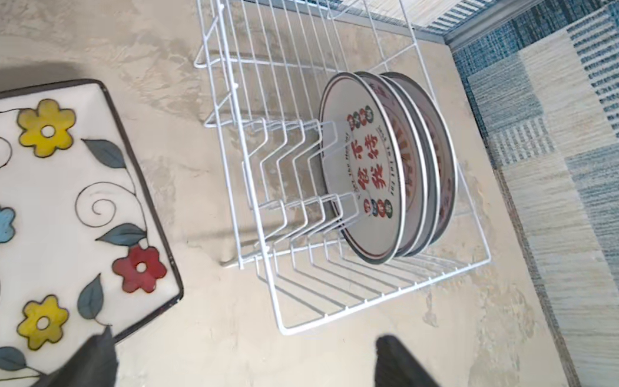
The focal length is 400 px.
> Which is farther from the spot the photo was taken from, the spot at (486,35) or the spot at (93,114)?
The spot at (486,35)
> For this image, is the spot at (480,258) less than 43 inches away from the camera? Answer yes or no.
Yes
> Need the closer of the spot at (587,110) and the spot at (38,276) to the camera.
The spot at (38,276)
